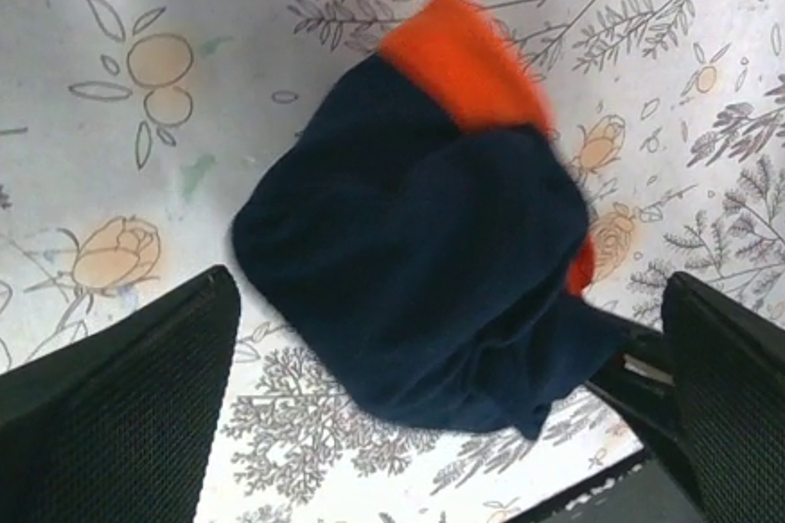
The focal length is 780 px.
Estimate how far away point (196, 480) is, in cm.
12.5
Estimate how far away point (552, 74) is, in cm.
21.6
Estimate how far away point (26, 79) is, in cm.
14.2
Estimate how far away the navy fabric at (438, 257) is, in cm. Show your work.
Physical size ≈ 6.0 cm
Endpoints: (332, 373), (546, 141)
Size in the image = √((546 − 332)² + (373 − 141)²) = 316 px
Distance from the camera = focal length × physical size ÷ size in the image = 780 × 6.0 ÷ 316 = 14.8 cm
